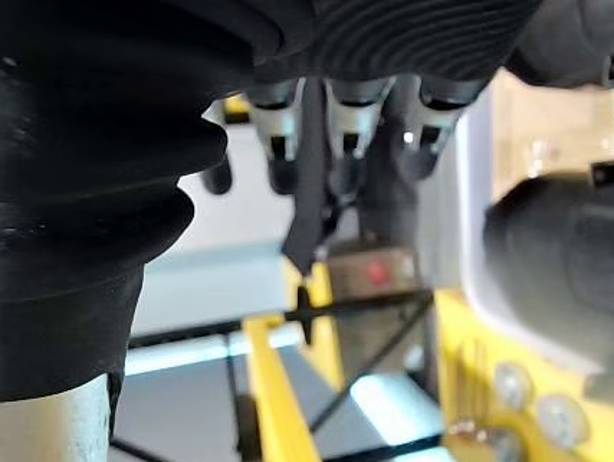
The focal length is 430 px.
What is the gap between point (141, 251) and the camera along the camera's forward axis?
60 mm

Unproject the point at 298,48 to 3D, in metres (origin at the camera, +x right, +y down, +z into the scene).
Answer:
(-0.002, -0.031, 0.074)

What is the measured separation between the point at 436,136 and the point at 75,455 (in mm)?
132

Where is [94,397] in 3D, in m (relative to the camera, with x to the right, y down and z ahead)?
(-0.035, 0.028, 0.070)

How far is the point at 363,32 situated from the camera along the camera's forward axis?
82 mm

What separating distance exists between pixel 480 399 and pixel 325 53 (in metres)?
0.960

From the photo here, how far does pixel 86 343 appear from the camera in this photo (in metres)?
0.063

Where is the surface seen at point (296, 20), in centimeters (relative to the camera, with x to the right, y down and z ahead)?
(-0.2, -3.1, 6.5)

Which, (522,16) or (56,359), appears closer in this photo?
(56,359)

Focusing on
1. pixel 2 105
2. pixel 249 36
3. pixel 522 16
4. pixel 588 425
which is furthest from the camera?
pixel 588 425

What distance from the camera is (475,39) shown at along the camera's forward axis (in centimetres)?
8.7

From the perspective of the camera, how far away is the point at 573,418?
26.75 inches

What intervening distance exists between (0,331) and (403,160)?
14.5 centimetres

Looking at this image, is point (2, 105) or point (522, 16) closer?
point (2, 105)

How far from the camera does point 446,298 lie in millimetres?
980

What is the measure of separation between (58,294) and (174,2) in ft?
0.126

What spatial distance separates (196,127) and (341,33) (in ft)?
0.120

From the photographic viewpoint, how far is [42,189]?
0.152 ft

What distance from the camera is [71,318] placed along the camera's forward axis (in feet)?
0.192

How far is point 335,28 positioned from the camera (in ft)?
0.264

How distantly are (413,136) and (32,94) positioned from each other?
129 mm

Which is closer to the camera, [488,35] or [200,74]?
[200,74]

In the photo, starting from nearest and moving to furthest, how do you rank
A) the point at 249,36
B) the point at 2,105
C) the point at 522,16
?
the point at 2,105
the point at 249,36
the point at 522,16
